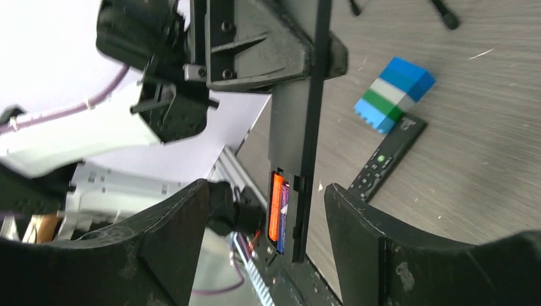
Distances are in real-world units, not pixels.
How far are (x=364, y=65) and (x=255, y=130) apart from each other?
1.070 ft

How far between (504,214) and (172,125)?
0.356 m

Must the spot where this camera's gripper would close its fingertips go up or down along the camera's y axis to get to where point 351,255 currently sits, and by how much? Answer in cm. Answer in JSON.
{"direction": "down", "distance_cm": 1.9}

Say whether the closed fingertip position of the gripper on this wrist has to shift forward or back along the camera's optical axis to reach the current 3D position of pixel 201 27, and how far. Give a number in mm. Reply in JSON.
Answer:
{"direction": "forward", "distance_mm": 34}

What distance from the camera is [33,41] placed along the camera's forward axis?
0.547 meters

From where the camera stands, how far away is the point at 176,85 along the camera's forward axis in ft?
0.890

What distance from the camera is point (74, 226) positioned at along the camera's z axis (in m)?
0.699

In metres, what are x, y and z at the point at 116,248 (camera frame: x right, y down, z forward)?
(-0.033, 0.020, 0.058)

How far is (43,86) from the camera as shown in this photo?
58.4cm

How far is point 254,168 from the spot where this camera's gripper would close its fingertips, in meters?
0.522

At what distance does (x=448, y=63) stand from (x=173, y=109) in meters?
0.366

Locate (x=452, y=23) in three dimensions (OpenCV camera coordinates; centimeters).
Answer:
(25.1, -18.2, 38.1)

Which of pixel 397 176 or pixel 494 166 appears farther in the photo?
pixel 397 176

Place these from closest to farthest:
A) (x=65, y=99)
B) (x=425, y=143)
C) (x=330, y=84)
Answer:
(x=425, y=143), (x=330, y=84), (x=65, y=99)

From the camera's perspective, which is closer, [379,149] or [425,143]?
[425,143]

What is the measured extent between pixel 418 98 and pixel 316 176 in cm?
20.7

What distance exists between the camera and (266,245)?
0.526m

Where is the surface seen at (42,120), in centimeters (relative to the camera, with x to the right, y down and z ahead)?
(-26.3, -3.9, 31.2)

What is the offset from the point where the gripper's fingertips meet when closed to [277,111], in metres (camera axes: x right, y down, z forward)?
(0.006, -0.040, 0.002)

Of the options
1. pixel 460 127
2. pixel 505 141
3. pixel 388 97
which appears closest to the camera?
pixel 505 141

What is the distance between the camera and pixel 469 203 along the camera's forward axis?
304mm

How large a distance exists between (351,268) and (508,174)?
0.292 meters

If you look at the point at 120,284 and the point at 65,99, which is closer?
the point at 120,284

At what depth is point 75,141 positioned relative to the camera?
309mm

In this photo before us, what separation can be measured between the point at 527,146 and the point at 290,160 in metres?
0.289

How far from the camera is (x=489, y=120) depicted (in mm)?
316

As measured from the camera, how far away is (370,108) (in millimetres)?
416
